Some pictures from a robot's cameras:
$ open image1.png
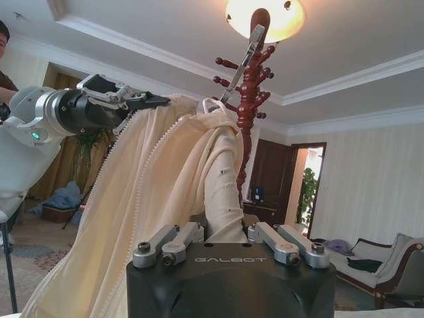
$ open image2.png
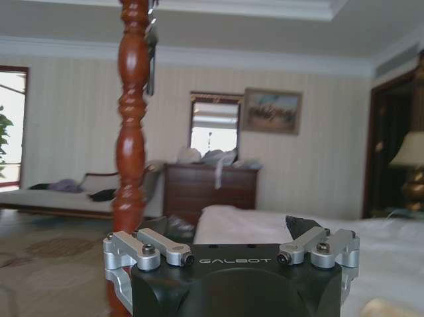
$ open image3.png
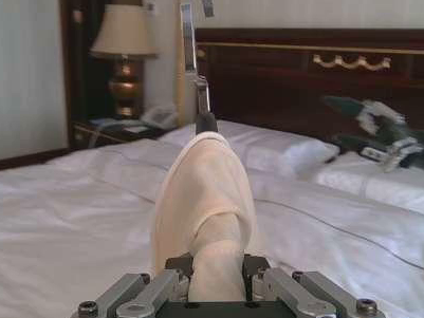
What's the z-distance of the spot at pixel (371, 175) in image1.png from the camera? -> about 378 centimeters
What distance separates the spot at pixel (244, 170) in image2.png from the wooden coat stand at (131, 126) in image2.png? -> about 266 centimeters
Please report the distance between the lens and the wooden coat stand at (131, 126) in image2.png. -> about 66 centimeters
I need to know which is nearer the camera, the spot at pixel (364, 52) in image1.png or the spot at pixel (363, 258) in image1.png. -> the spot at pixel (364, 52) in image1.png
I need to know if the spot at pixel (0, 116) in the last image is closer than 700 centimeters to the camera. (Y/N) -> Y
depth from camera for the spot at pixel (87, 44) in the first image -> about 353 centimeters
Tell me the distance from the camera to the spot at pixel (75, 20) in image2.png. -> about 309 centimeters
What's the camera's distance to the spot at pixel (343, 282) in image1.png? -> about 358 centimeters
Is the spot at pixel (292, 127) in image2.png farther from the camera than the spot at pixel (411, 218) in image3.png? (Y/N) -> Y
